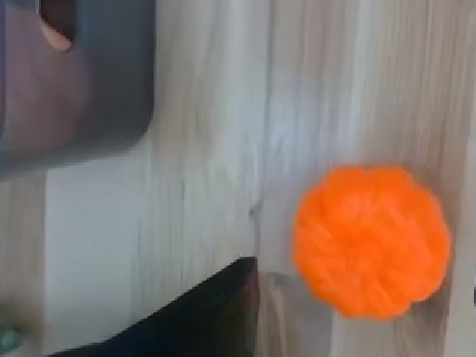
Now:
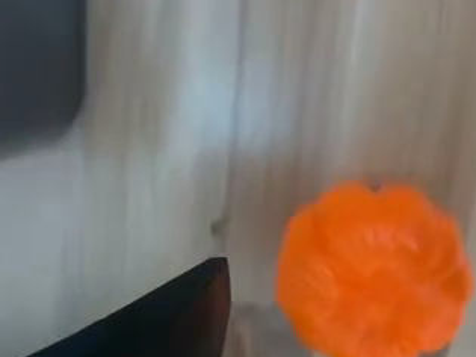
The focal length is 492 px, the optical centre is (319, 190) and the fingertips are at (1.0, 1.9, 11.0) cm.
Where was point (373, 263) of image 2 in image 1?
[363, 225]
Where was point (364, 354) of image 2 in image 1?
[360, 302]
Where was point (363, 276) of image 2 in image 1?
[355, 235]
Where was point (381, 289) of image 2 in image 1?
[370, 246]
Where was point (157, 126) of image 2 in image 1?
[207, 133]
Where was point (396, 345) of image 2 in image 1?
[386, 294]
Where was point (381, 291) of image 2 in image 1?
[370, 247]
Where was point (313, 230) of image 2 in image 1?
[318, 202]
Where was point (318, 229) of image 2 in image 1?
[322, 200]
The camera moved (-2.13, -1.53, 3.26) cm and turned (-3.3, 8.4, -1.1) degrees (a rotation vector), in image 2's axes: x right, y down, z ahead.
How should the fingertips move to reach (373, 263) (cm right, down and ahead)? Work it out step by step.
Same point in image 1: (363, 225)
Lens distortion: small
With the camera's turn undone = (363, 225) rotated by (3.3, -8.4, 1.1) degrees = (290, 197)
Parallax in x = 290 − 373 = -83 px
Pixels from centre = 290 − 319 = -29 px
Depth = (focal length × move right − pixels from centre × move ahead) ÷ parallax = (492 × (-2.13) − (-29) × 3.26) ÷ (-83) = (-1047.96 − (-94.54)) ÷ (-83) = -953.42 ÷ (-83) = 11.5 cm
Right of the camera = (x − centre x) × depth ÷ focal length = (373 − 319) × 11.5 ÷ 492 = 1.3 cm
Down from the camera = (y − centre y) × depth ÷ focal length = (263 − 190) × 11.5 ÷ 492 = 1.7 cm
Offset = (right, down, depth) − fingertips = (1.3, 1.7, 11.5) − (1.0, 1.9, 11.0) = (0.3, -0.2, 0.5) cm
Would closing now pinch that exact spot? maybe
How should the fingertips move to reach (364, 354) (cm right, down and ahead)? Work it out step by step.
Same point in image 1: (360, 302)
Lens distortion: small
With the camera's turn undone = (360, 302) rotated by (3.3, -8.4, 1.1) degrees = (286, 272)
Parallax in y = 272 − 354 = -82 px
Pixels from centre = 272 − 190 = 82 px
Depth = (focal length × move down − pixels from centre × move ahead) ÷ parallax = (492 × (-1.53) − 82 × 3.26) ÷ (-82) = (-752.76 − 267.32) ÷ (-82) = -1020.08 ÷ (-82) = 12.4 cm
Right of the camera = (x − centre x) × depth ÷ focal length = (364 − 319) × 12.4 ÷ 492 = 1.1 cm
Down from the camera = (y − centre y) × depth ÷ focal length = (354 − 190) × 12.4 ÷ 492 = 4.1 cm
Offset = (right, down, depth) − fingertips = (1.1, 4.1, 12.4) − (1.0, 1.9, 11.0) = (0.1, 2.2, 1.4) cm
Would closing now pinch that exact spot? no
